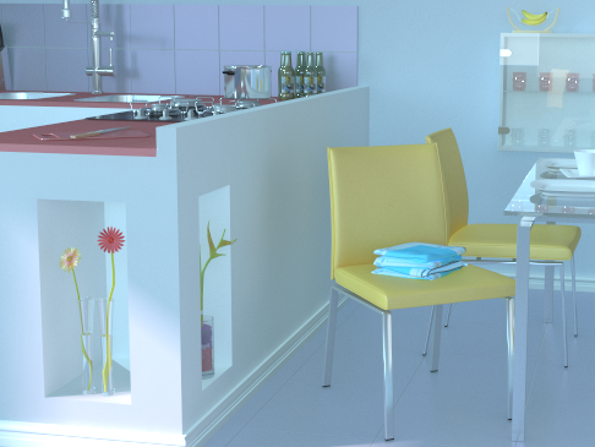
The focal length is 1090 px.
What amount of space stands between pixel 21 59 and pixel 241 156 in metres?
2.17

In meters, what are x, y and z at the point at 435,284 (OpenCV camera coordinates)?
(0.35, 0.16, 2.79)

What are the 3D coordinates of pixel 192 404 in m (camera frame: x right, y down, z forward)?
(-0.25, 0.44, 2.71)

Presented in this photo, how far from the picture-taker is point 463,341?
3610 millimetres

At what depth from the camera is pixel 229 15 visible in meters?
4.49

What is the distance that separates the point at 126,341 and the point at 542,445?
116cm

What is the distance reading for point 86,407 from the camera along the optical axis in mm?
2718

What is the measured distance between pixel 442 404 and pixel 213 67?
2062mm

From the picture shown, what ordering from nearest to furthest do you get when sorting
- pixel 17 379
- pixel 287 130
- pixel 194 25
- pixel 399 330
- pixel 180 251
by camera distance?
pixel 180 251 → pixel 17 379 → pixel 287 130 → pixel 399 330 → pixel 194 25

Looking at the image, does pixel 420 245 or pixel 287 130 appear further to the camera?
pixel 287 130

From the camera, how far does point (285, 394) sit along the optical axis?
10.2 feet

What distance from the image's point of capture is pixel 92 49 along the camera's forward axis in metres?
4.54

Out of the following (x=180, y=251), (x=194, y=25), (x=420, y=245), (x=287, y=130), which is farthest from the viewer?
(x=194, y=25)

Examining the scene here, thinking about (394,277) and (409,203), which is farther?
(409,203)

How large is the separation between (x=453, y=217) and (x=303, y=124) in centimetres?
57

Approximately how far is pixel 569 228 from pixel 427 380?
754 millimetres

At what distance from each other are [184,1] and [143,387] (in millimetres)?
2300

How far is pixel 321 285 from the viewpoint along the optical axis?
3813mm

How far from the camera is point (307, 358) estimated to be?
3.46m

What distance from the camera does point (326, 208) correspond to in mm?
3828

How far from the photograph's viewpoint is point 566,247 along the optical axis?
10.6ft

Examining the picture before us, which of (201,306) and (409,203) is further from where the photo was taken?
(409,203)

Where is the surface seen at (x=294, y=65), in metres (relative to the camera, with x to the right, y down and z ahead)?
(-0.01, -0.65, 4.45)
